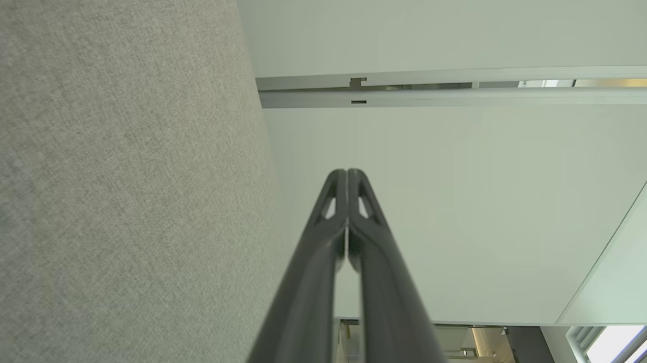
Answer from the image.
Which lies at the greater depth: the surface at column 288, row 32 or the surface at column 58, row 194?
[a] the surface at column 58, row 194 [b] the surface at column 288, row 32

[b] the surface at column 288, row 32

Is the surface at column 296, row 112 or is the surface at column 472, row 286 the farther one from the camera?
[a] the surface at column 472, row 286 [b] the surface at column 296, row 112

[a] the surface at column 472, row 286

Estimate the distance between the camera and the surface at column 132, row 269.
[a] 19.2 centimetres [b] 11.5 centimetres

[a] 19.2 centimetres

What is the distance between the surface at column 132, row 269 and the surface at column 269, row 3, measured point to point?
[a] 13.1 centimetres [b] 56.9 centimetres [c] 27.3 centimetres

[b] 56.9 centimetres

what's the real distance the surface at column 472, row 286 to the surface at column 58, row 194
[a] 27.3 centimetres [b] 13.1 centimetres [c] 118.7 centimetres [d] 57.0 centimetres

[c] 118.7 centimetres

